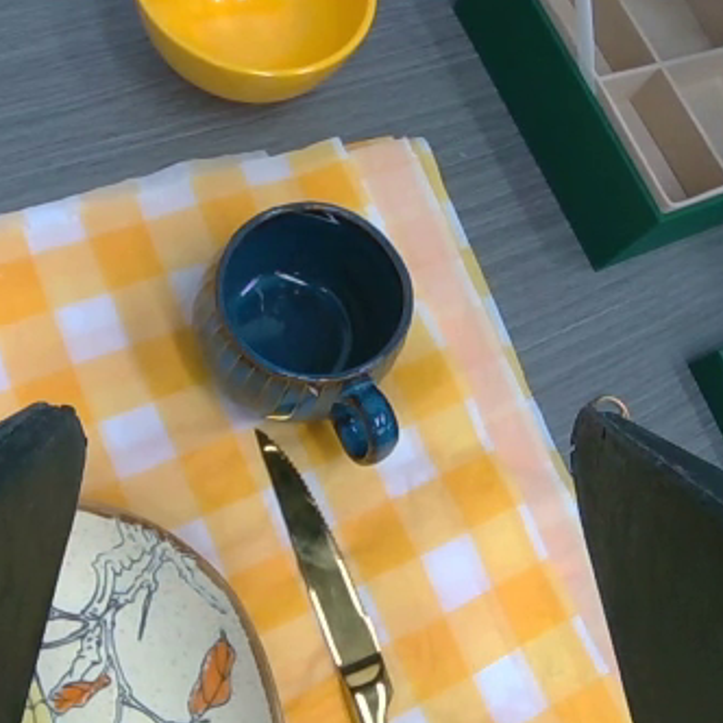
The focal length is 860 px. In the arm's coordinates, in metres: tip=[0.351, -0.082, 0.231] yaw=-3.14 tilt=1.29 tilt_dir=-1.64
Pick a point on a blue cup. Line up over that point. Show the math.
Blue cup: at (305, 303)
Spot straight below the gripper: (216, 564)
Gap right in the image ≈ 0.035 m
Gap up in the image ≈ 0.116 m
Image right, in the arm's axes = (cos(yaw), sin(yaw)) = (cos(-3.14), sin(-3.14)) = (-1.000, -0.002)
Image up, in the arm's axes = (-sin(yaw), cos(yaw)) = (0.002, -1.000)
Move = gap right * image right + gap up * image up = 0.035 * (-1.000, -0.002) + 0.116 * (0.002, -1.000) = (-0.035, -0.116) m
New position = tip + move = (0.351, -0.082) + (-0.035, -0.116) = (0.316, -0.198) m
Length of the move = sqrt((-0.035)^2 + (-0.116)^2) = 0.121 m
Lined up to begin with (within 0.02 m)? 0.121 >= 0.02, so no
